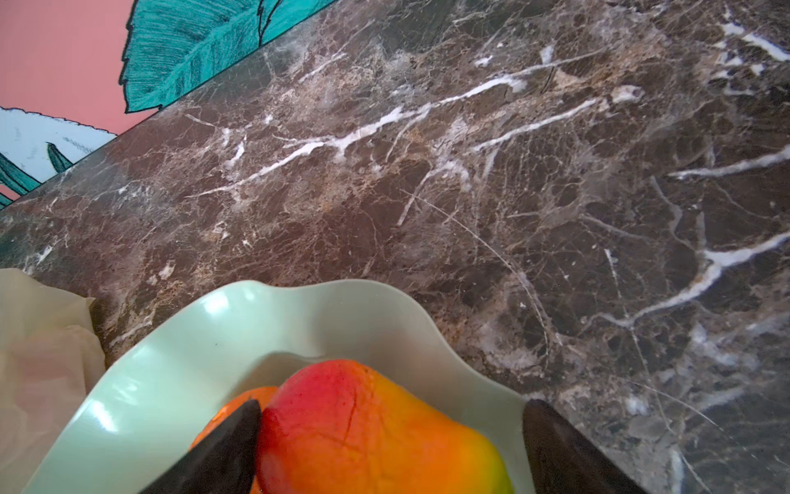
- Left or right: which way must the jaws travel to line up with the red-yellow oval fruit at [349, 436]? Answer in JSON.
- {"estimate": "left"}
